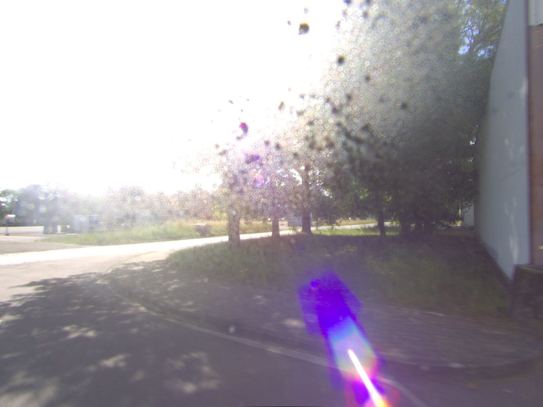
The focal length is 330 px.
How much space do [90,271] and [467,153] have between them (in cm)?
1737

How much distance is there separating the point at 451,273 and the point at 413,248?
21.2 feet

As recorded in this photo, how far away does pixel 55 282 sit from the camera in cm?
836

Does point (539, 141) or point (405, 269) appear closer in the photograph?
point (539, 141)

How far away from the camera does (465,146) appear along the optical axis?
15.8 metres

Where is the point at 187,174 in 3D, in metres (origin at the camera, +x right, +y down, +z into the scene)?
(-3.79, -1.25, 15.12)

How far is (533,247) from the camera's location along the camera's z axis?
4689 millimetres

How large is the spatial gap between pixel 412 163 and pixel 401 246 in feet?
10.8

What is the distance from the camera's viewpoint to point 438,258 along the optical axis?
961cm

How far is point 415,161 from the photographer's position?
12.4 metres

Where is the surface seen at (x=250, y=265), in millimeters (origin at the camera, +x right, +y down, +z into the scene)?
(-500, 1436, 8036)

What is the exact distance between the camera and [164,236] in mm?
26709

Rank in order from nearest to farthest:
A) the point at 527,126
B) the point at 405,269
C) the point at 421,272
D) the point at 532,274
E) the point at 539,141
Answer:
the point at 532,274
the point at 539,141
the point at 527,126
the point at 421,272
the point at 405,269

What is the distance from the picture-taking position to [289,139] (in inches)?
406

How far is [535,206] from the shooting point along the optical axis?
448 centimetres

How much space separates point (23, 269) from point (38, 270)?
71cm

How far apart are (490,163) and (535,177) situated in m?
6.22

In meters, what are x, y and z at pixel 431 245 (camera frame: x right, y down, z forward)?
(6.99, 1.75, 14.37)

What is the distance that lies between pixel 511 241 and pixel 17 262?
15.6 metres

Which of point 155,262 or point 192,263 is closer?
point 192,263

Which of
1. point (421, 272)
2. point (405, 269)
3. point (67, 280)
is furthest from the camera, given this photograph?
point (67, 280)

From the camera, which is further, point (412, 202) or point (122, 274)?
point (412, 202)

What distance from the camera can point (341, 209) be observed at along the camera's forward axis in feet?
76.9
